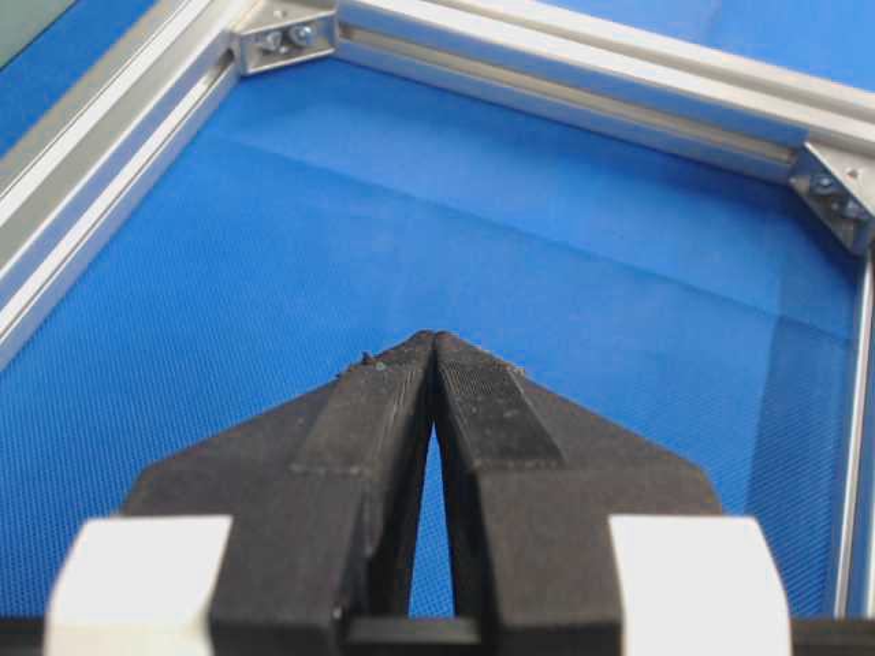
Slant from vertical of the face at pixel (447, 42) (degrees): 20
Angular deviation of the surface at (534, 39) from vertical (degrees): 82
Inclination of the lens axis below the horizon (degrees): 54
